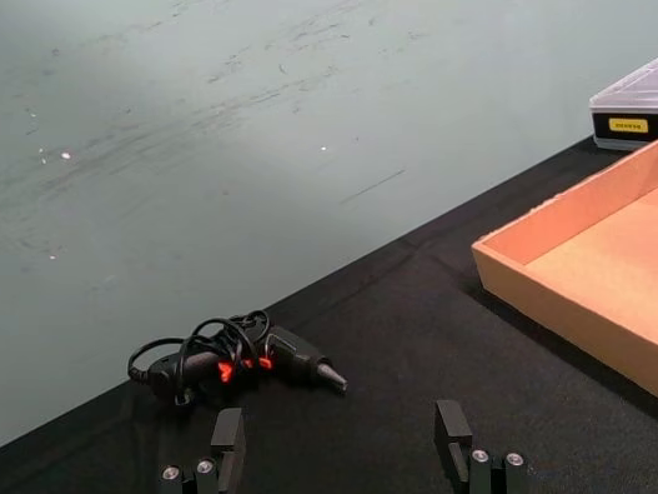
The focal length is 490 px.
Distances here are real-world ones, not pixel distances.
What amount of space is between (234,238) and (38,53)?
0.341m

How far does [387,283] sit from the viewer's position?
42.9cm

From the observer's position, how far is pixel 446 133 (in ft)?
2.554

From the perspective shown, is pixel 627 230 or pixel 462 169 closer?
pixel 627 230

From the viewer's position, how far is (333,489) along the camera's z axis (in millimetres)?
273

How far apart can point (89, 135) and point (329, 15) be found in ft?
1.170

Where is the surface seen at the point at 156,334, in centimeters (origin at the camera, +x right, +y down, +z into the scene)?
(-26.0, 13.1, 74.1)

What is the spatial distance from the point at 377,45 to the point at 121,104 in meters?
0.361

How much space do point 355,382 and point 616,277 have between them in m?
0.189

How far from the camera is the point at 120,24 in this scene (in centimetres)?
58.7

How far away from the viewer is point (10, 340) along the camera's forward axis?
26.62 inches

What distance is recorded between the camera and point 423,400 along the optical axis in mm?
305

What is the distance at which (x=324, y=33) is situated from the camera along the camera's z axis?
0.666 metres

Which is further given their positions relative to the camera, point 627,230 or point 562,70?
point 562,70

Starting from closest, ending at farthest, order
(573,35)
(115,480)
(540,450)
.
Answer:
1. (540,450)
2. (115,480)
3. (573,35)

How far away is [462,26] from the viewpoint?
72.5 cm

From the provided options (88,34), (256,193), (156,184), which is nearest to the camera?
(88,34)

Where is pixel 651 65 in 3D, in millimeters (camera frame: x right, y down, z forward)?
(336, -189, 507)

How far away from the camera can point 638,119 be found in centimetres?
45.0

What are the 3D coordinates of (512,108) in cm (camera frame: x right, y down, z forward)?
(30.1, -22.8, 80.2)

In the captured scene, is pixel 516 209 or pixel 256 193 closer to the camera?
pixel 516 209

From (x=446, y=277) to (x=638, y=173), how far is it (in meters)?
0.175

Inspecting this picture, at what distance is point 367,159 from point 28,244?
0.489 m
